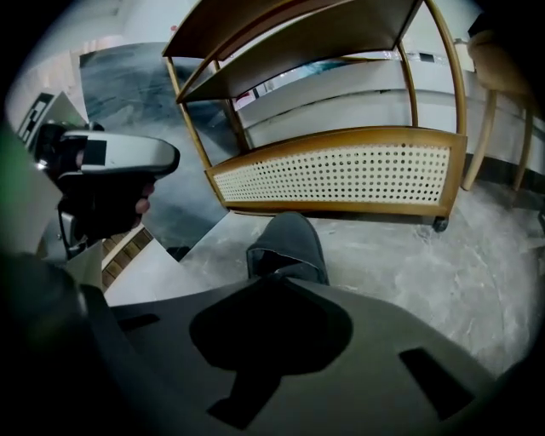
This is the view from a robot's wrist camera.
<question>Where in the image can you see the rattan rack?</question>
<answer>[340, 175]</answer>
